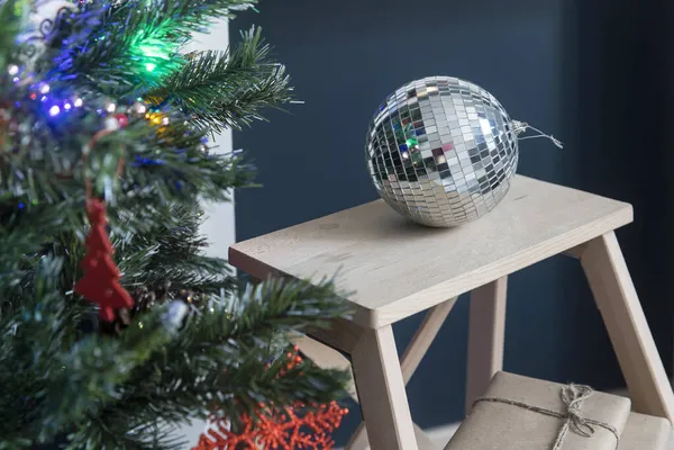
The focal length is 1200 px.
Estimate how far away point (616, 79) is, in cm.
173.3
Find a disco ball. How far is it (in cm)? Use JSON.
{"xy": [443, 151], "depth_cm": 109.4}
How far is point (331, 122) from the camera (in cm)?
156.5
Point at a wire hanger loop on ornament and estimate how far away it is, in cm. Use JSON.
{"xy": [526, 126], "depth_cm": 118.5}
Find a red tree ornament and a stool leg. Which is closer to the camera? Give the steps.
Red tree ornament: pixel (101, 267), depth ~ 81.8 cm
Stool leg: pixel (485, 338), depth ~ 146.4 cm
Depths: 81.8 < 146.4
Closer to the camera: red tree ornament
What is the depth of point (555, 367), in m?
1.891
